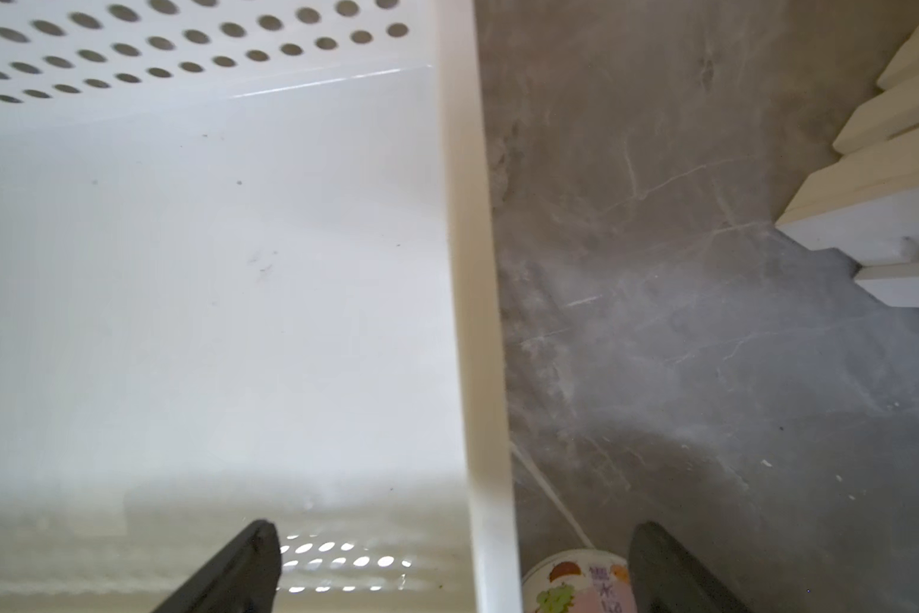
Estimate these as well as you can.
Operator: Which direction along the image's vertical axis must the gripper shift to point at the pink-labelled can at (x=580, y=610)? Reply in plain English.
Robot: Camera frame says down.
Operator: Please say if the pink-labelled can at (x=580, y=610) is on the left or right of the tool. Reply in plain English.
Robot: The answer is right.
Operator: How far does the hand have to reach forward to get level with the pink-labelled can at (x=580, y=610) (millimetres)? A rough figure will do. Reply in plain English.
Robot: Estimated 23 millimeters.
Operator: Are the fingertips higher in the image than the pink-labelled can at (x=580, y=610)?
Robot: Yes.
